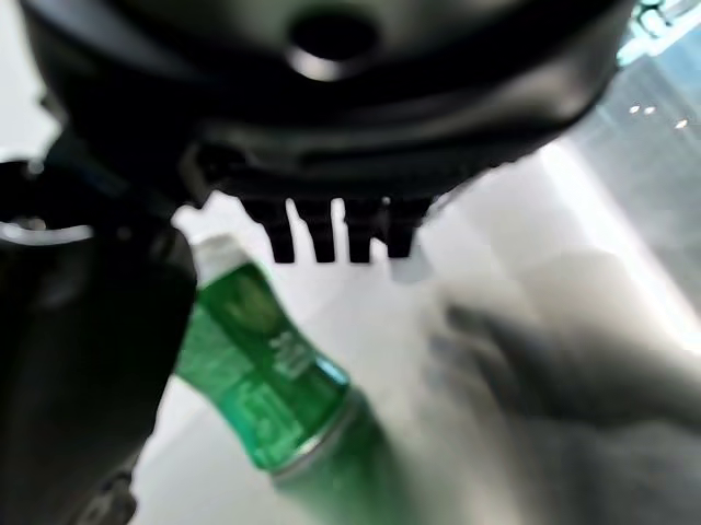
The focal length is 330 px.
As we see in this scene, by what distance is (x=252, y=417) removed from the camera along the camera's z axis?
4.22 inches

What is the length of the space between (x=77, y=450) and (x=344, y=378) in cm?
7.8

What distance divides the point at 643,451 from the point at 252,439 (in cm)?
13.1

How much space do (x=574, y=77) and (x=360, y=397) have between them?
0.361 ft

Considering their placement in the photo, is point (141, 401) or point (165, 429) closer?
point (141, 401)

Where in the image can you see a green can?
(259, 378)

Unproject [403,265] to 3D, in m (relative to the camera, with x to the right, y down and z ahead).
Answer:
(0.025, -0.004, 0.151)

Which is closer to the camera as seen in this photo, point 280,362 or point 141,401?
point 141,401

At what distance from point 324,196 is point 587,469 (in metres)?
0.124

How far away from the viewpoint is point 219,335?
0.109 metres

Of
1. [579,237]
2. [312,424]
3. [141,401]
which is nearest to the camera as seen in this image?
[141,401]

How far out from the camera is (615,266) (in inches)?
5.65

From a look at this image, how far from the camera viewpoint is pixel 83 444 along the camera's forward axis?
5.7 cm

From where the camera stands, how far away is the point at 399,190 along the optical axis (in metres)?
0.065

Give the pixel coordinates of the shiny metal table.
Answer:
(570, 360)

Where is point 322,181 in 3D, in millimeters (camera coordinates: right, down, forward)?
(-5, -18, 63)

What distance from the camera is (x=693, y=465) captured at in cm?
10.7

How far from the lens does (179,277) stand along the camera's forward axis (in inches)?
2.44

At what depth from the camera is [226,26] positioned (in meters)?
0.042
